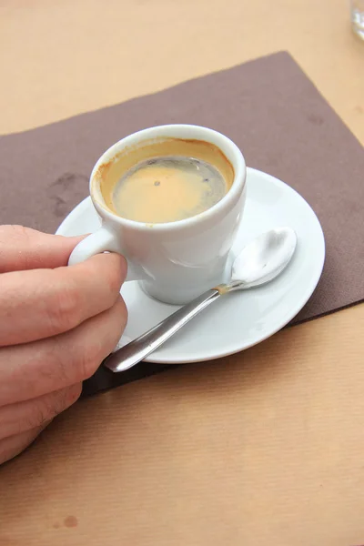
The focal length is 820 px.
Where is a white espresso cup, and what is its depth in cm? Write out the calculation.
Pixel: (175, 241)
Opposite edges: (144, 288), (213, 130)
Span in pixels = sqrt((213 - 144)^2 + (288 - 130)^2) = 172 px
True span ≈ 7.2 cm
Depth = focal length * true span / span in pixels = 820 * 7.2 / 172 = 34.3 cm
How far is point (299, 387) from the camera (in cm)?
33.2
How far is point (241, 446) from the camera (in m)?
0.319
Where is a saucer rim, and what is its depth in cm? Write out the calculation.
Pixel: (281, 323)
Opposite edges: (57, 234), (321, 270)
Span in pixels = sqrt((321 - 57)^2 + (270 - 234)^2) = 266 px
True span ≈ 11.7 cm
Depth = focal length * true span / span in pixels = 820 * 11.7 / 266 = 36.1 cm
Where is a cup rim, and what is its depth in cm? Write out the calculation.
Pixel: (176, 133)
Opposite edges: (91, 189), (244, 158)
Span in pixels = sqrt((244 - 91)^2 + (189 - 158)^2) = 156 px
True span ≈ 6.8 cm
Depth = focal length * true span / span in pixels = 820 * 6.8 / 156 = 35.7 cm
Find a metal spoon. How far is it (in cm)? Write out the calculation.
Pixel: (242, 278)
Opposite edges: (109, 368), (295, 235)
Span in pixels = sqrt((295 - 109)^2 + (368 - 235)^2) = 229 px
True span ≈ 10.1 cm
Depth = focal length * true span / span in pixels = 820 * 10.1 / 229 = 36.2 cm
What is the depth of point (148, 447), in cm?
32.4
